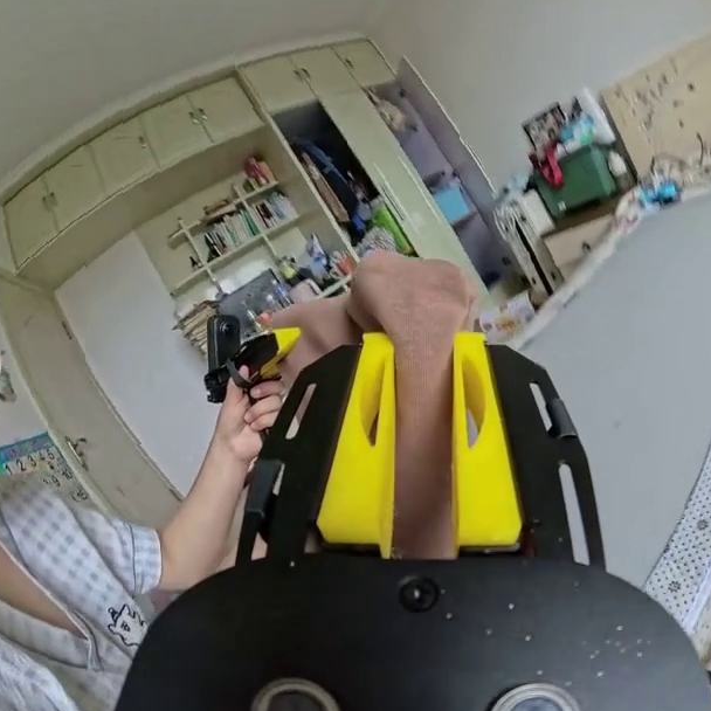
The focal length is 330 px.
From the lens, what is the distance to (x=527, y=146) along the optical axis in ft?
8.528

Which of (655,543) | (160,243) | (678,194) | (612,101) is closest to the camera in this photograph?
(655,543)

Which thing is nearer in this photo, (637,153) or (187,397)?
(637,153)

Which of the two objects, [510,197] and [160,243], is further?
[160,243]

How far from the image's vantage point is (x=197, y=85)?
9.313 feet

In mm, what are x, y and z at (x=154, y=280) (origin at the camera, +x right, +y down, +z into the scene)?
(-2434, -849, 3566)

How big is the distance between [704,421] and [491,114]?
3677 millimetres

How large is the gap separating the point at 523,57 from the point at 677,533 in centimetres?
365.9

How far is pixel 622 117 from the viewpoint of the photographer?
5.266 ft

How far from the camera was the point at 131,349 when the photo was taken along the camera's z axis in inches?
135.84

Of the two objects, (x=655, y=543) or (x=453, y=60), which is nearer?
(x=655, y=543)

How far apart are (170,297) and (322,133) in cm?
263.9

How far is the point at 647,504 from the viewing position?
11.05 inches

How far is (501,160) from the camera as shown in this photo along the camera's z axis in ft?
9.703

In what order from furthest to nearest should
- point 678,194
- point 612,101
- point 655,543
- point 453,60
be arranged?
point 453,60 → point 612,101 → point 678,194 → point 655,543

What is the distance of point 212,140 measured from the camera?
301.0 cm

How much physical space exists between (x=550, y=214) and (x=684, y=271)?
2.359 metres

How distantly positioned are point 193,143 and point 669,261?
13.528ft

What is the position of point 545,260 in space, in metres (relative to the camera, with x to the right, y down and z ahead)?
(1.740, -0.891, 2.617)

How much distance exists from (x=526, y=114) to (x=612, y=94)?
93.0 cm

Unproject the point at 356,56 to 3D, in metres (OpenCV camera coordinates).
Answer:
(-0.202, -3.817, 3.215)

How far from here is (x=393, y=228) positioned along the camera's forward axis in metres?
3.492

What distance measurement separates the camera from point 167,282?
3665mm
